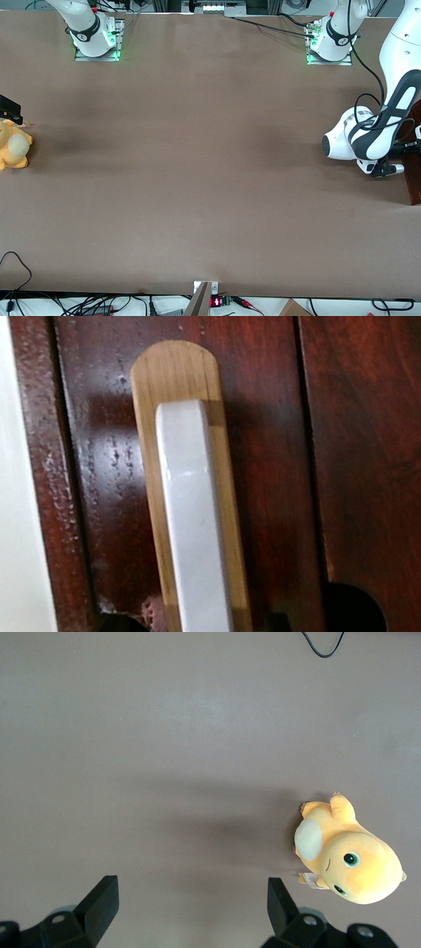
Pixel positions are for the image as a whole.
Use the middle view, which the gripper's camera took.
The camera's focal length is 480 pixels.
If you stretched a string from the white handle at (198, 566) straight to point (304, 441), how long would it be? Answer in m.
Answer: Roughly 0.058m
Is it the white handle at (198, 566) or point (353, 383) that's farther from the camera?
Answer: Point (353, 383)
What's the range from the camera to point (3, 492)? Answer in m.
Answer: Roughly 0.163m
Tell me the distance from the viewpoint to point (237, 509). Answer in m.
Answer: Roughly 0.164m
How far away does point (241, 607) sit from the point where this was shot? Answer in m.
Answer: Roughly 0.142m
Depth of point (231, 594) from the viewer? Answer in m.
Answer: Roughly 0.140m
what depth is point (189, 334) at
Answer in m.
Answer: Roughly 0.156m
